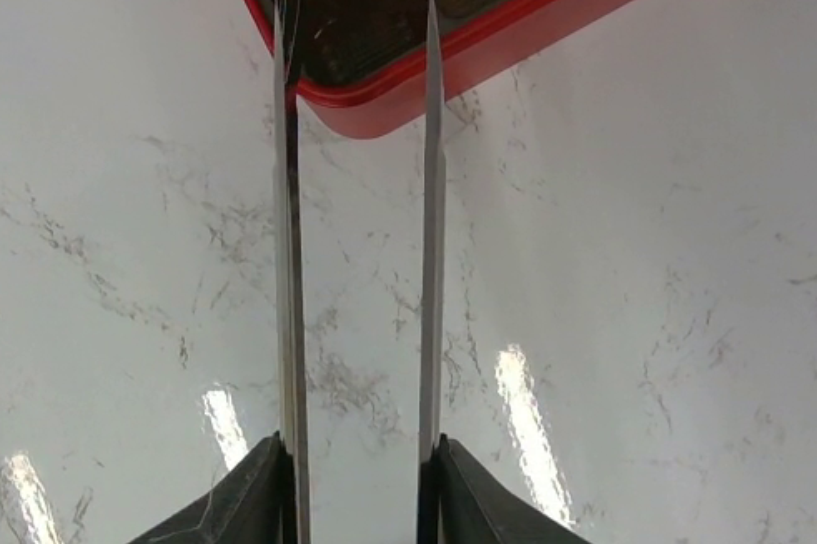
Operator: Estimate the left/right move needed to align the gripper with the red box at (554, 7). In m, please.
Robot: right 0.058
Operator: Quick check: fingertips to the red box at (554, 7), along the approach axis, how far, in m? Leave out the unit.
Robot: 0.124
